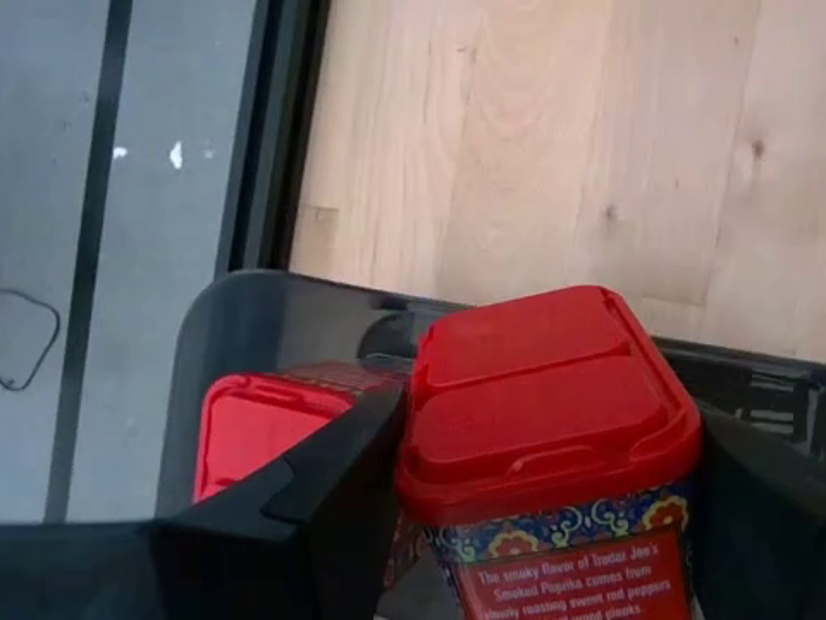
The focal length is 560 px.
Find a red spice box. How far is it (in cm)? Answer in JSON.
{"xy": [541, 422], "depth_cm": 8.2}
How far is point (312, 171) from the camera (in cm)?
22.0
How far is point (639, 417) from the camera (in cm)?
7.9
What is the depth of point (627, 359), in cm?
9.3
